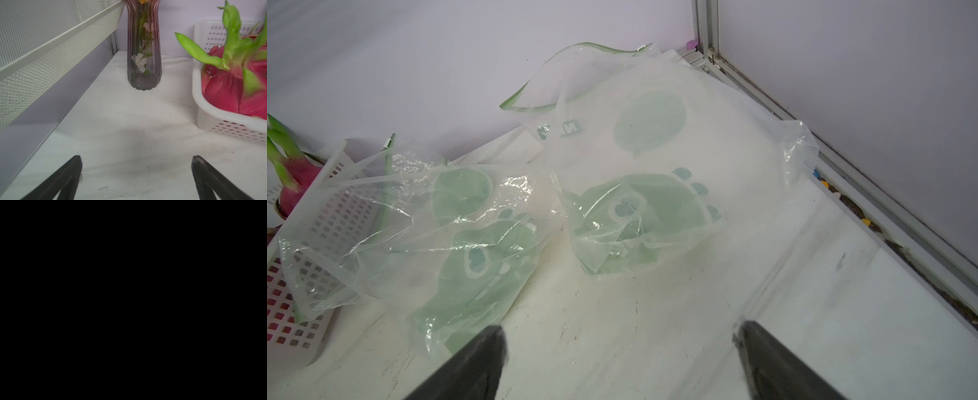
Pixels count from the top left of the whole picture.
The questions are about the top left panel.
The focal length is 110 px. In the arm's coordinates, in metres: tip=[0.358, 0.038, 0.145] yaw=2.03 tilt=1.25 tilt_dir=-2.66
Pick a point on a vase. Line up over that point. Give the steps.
Vase: at (144, 51)
Going straight down, the gripper lands at: (143, 189)
Gap right in the picture ≈ 0.012 m
Gap up in the picture ≈ 0.221 m
Picture right, in the arm's axes = (cos(yaw), sin(yaw)) = (cos(2.03), sin(2.03)) = (-0.443, 0.896)
Picture up, in the arm's axes = (-sin(yaw), cos(yaw)) = (-0.896, -0.443)
Move = gap right × picture right + gap up × picture up = 0.012 × (-0.443, 0.896) + 0.221 × (-0.896, -0.443) = (-0.203, -0.087) m
New position = tip + move = (0.358, 0.038) + (-0.203, -0.087) = (0.155, -0.049) m
Distance to move = √((-0.203)² + (-0.087)²) = 0.221 m
Lined up to begin with (within 0.02 m)? 0.221 ≥ 0.02, so no
